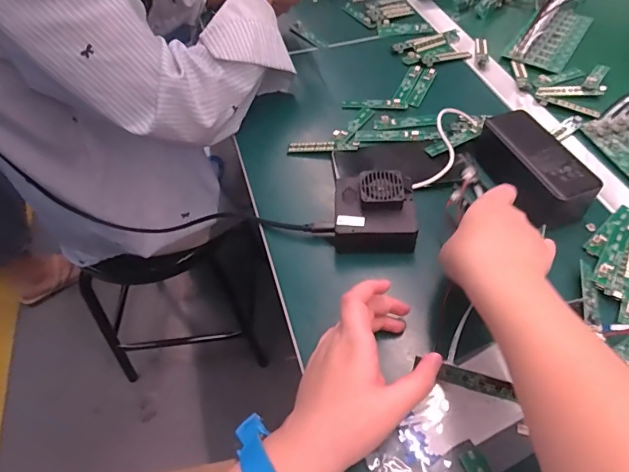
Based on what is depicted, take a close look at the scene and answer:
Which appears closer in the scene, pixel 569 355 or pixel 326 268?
pixel 569 355

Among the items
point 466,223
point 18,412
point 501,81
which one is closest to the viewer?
point 466,223

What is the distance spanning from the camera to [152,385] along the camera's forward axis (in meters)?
1.090

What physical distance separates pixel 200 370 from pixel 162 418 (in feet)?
0.458

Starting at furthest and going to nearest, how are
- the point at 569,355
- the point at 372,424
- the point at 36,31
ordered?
the point at 36,31, the point at 372,424, the point at 569,355

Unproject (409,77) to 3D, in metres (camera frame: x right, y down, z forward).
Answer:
(0.129, -0.214, 0.569)

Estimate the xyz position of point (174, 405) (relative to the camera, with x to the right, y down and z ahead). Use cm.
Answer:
(-33.6, 41.0, 105.8)

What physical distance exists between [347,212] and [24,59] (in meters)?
0.331

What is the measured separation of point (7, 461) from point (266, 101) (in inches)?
40.50

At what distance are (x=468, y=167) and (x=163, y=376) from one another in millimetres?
971

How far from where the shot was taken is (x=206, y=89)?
1.478 ft

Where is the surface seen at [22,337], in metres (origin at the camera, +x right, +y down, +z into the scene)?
(-0.769, 0.270, 1.190)

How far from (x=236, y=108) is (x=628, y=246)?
0.430m

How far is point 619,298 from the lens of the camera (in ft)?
1.166

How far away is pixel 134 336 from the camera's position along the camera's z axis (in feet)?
4.051

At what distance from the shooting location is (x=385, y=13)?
2.178 feet

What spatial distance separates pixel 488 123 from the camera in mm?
443

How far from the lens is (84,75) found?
1.342 feet

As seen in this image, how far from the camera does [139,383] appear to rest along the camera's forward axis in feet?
3.578

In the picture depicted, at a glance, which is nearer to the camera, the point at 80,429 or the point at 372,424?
the point at 372,424

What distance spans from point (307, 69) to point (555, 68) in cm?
34.4

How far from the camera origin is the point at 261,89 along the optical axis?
557 mm

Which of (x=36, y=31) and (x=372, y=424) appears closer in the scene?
(x=372, y=424)
